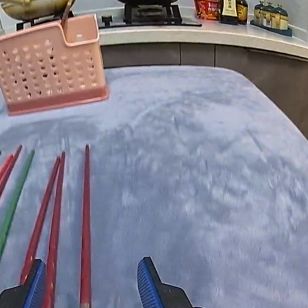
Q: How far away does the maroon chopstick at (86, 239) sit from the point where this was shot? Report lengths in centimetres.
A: The maroon chopstick at (86, 239) sits about 19.6 centimetres away.
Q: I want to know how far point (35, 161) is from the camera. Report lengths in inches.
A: Close to 11.5 inches.
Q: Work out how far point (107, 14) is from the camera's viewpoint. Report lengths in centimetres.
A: It's about 118.4 centimetres away.
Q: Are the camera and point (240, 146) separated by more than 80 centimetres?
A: no
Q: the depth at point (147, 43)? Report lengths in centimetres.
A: Maybe 78.7 centimetres.
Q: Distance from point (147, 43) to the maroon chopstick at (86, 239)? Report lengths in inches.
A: It's about 28.7 inches.
